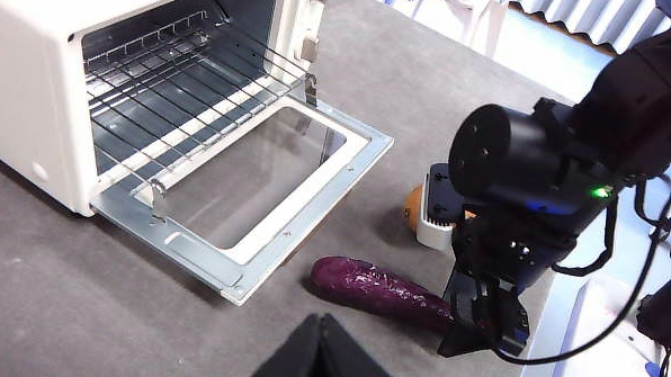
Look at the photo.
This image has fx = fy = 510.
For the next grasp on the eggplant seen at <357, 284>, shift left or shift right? Right, judging by the image.
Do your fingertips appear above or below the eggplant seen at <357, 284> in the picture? The fingertips appear below the eggplant seen at <357, 284> in the picture.
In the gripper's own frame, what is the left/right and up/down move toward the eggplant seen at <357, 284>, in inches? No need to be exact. Move the gripper 1 inch to the right and 5 inches down.
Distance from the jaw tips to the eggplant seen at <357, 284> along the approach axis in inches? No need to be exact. Looks like 12 inches.
